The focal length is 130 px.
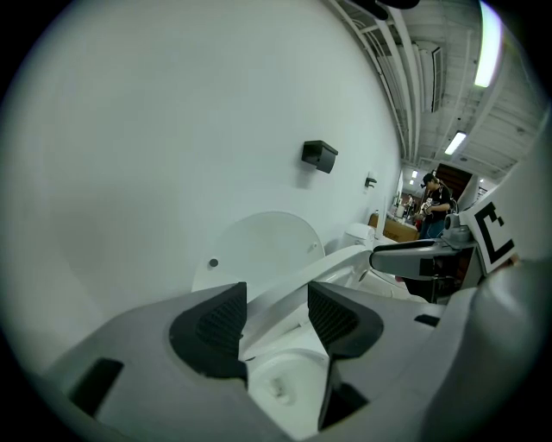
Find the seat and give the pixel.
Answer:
[337, 264]

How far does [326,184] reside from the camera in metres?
0.810

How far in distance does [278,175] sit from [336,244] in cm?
107.7

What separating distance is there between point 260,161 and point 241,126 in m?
0.148

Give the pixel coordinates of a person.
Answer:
[435,203]

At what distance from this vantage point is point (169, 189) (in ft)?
1.082

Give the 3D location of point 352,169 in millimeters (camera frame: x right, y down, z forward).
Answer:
(655, -431, 984)

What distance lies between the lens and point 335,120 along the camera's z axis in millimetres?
659

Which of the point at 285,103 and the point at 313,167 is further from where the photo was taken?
the point at 313,167

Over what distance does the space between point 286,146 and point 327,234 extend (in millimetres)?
794

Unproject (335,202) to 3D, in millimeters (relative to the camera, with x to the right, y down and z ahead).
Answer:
(474, -137, 969)

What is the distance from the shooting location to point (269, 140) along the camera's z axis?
47.5 cm

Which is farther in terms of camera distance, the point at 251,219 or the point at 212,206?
the point at 212,206

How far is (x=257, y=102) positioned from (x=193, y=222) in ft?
1.626

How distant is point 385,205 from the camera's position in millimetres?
1353

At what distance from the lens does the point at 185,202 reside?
0.374 m

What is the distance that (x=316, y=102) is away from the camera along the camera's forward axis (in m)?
0.532

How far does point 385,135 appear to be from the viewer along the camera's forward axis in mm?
1418

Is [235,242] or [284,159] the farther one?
[284,159]
